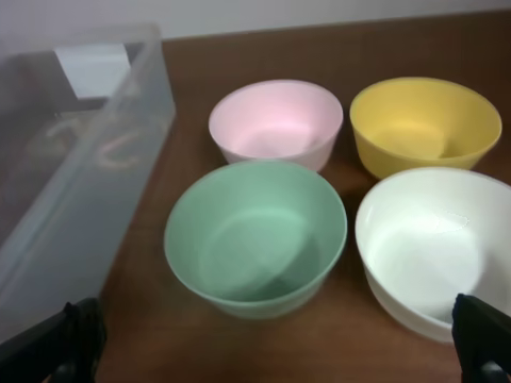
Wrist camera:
L/R offset to the pink cup seen at x=277, y=118: 0.5 cm right
required lateral move for the green cup seen at x=256, y=232: left
the green cup seen at x=256, y=232 camera depth: 27.7 cm
